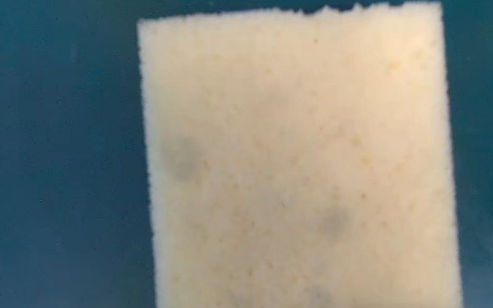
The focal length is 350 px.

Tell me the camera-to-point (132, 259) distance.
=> The estimated depth of point (132, 259) from the camera is 105 millimeters.
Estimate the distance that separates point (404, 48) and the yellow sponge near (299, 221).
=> Between point (404, 48) and the yellow sponge near (299, 221), the distance is 43 millimeters.
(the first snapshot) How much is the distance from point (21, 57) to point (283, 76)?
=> The Euclidean distance from point (21, 57) to point (283, 76) measures 82 millimeters.
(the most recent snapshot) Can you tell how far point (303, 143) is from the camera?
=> Measured from the camera, point (303, 143) is 77 millimeters away.
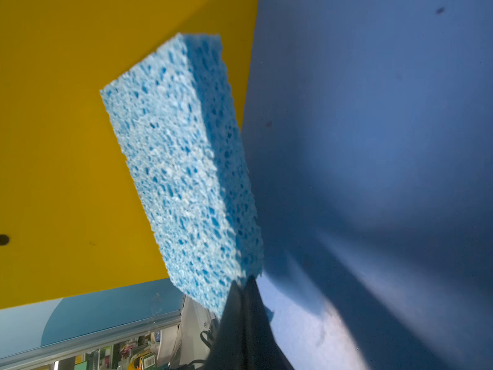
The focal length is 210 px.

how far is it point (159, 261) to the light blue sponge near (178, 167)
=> The estimated distance from the light blue sponge near (178, 167) to point (159, 261) is 82 millimeters.
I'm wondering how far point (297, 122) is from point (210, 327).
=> The real-world distance between point (210, 327) and point (297, 122) is approximately 574 millimeters.
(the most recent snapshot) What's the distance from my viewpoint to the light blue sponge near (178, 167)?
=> From the lens, the light blue sponge near (178, 167) is about 89 millimeters away.
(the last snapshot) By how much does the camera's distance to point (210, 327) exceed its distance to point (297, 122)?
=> The extra depth of point (210, 327) over point (297, 122) is 432 millimeters.
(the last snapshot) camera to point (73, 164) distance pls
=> Looking through the camera, point (73, 164) is about 107 millimeters away.
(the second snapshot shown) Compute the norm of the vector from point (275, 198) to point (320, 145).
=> distance from point (275, 198) to point (320, 145) is roughly 39 millimeters
